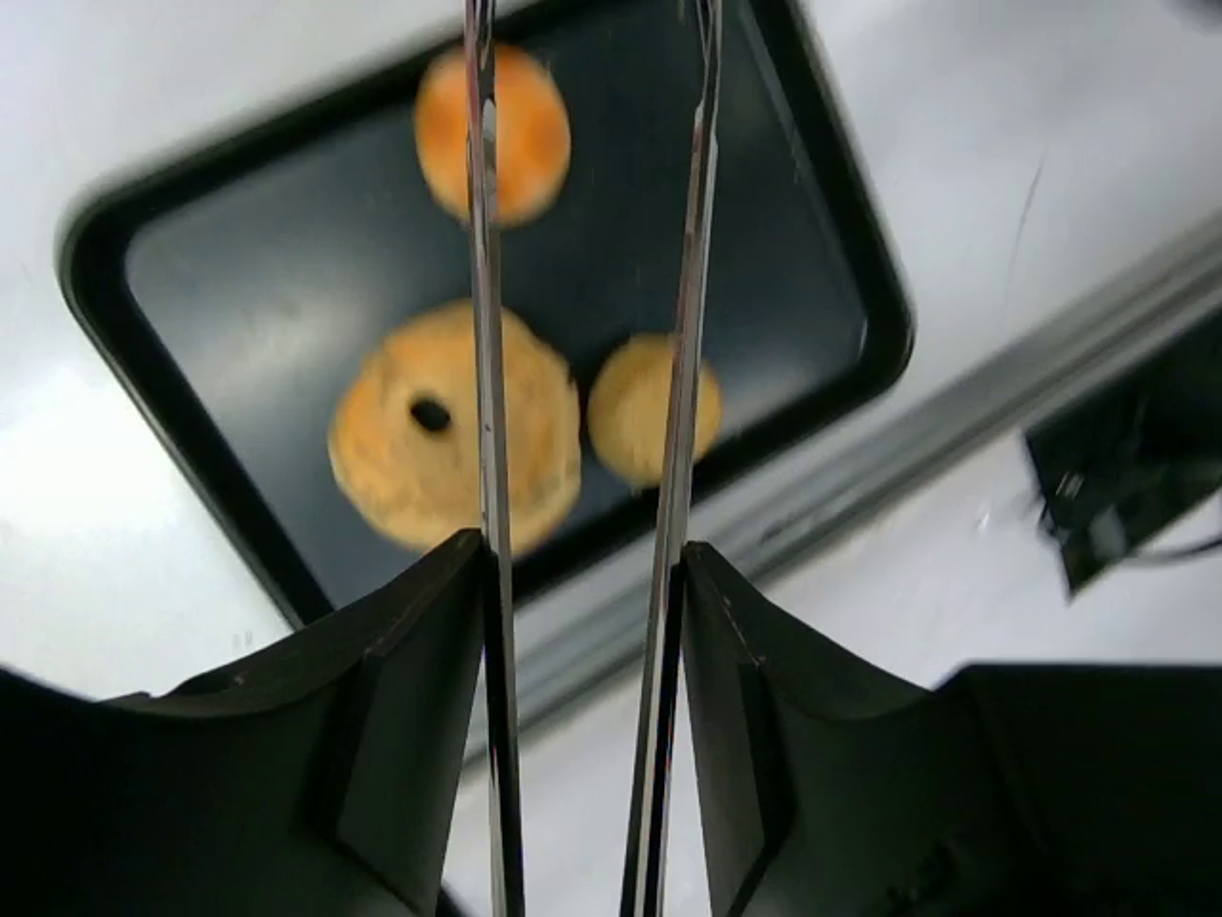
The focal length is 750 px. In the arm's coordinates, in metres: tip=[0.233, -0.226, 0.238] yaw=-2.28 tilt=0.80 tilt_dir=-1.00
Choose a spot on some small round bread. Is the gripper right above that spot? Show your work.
Small round bread: at (405, 428)
Where the gripper would land: (477, 454)
Offset right in the image ~ -0.029 m
Offset up in the image ~ 0.011 m
Image right, in the arm's axes = (cos(yaw), sin(yaw)) = (cos(-2.28), sin(-2.28)) = (-0.651, -0.759)
Image up, in the arm's axes = (-sin(yaw), cos(yaw)) = (0.759, -0.651)
Move = offset right * image right + offset up * image up = -0.029 * (-0.651, -0.759) + 0.011 * (0.759, -0.651) = (0.027, 0.015) m
New position = tip + move = (0.233, -0.226) + (0.027, 0.015) = (0.260, -0.211) m
Distance to move = sqrt(0.027**2 + 0.015**2) = 0.031 m
Lined up (within 0.02 m)? 0.031 >= 0.02, so no
